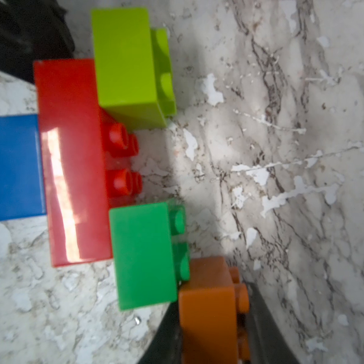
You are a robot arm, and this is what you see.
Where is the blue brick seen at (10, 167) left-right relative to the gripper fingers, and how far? Estimate: 7.0 centimetres left.
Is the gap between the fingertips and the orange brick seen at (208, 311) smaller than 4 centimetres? yes
